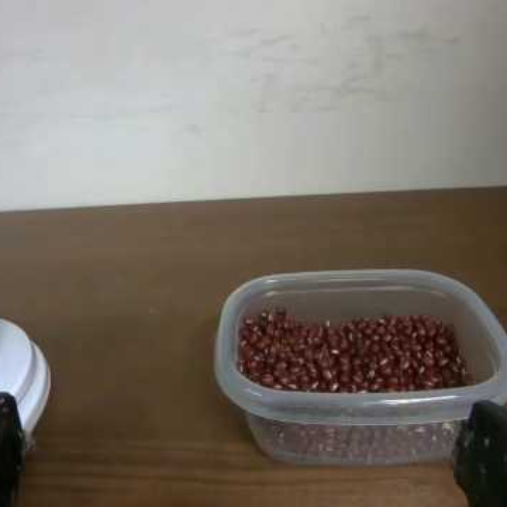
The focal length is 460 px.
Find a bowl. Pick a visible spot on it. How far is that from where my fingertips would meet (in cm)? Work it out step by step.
Where the fingertips would meet: at (245, 420), depth ≈ 9.5 cm
Bowl: at (324, 428), depth ≈ 24.0 cm
Ahead = object depth - fingertip depth = 24.0 - 9.5 = 14.5 cm
Right of the fingertips ≈ 4.1 cm
Down from the fingertips ≈ 5.8 cm
Distance = √(ahead² + right² + down²) = √(14.5² + 4.1² + 5.8²) = 16.1 cm
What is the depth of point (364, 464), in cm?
26.2
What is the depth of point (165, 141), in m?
0.598
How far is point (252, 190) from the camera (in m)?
0.629
